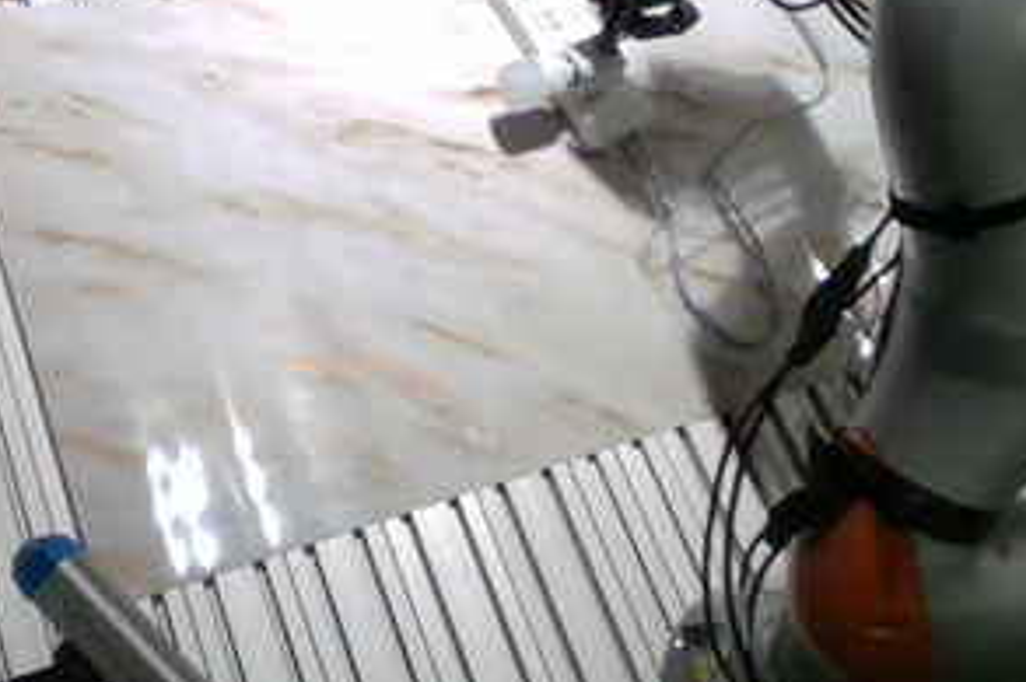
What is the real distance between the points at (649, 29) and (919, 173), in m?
0.549
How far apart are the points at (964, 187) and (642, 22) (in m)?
0.587
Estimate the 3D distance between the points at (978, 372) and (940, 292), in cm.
5.0
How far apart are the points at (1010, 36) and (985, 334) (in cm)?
17.9
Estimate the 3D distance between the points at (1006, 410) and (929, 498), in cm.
6.9
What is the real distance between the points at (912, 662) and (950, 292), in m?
0.229
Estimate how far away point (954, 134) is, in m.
0.855
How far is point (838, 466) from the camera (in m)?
0.983
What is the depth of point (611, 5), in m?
1.432
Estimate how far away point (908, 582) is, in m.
0.945
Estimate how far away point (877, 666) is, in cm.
96.4
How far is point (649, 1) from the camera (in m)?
1.400
